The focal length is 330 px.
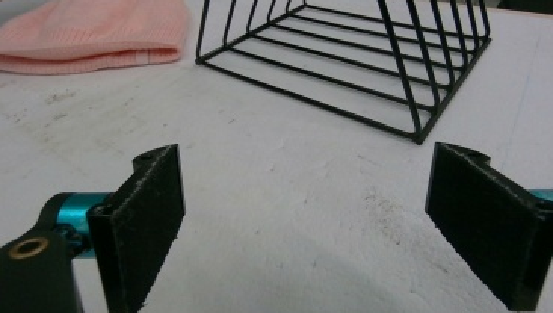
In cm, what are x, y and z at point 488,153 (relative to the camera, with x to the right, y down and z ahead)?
(11.4, -0.2, 17.7)

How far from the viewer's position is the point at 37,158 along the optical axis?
0.197m

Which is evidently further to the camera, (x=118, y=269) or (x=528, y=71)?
(x=528, y=71)

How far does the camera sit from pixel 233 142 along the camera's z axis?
197 mm

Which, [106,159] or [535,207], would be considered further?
[106,159]

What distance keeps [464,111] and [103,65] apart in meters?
0.284

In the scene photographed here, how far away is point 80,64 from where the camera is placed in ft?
0.919

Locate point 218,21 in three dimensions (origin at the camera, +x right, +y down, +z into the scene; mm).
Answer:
(-63, -146, 350)

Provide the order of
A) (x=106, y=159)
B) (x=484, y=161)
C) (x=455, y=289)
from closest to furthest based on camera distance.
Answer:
1. (x=484, y=161)
2. (x=455, y=289)
3. (x=106, y=159)

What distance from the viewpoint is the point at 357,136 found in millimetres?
194

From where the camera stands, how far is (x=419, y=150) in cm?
18.2

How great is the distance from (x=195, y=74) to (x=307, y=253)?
0.182 m

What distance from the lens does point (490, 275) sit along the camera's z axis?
3.03 inches

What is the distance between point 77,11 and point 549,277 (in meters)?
0.401

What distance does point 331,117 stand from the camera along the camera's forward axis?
210 millimetres

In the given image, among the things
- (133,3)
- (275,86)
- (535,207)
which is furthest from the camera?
(133,3)

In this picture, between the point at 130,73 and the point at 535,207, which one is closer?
the point at 535,207

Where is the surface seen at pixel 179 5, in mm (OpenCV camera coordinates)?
(-102, -158, 336)

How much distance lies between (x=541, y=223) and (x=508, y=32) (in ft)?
0.967

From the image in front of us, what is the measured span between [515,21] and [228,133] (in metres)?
0.291

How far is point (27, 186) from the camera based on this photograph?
0.179 m

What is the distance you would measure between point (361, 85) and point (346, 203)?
0.110 meters

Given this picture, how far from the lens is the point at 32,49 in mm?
281
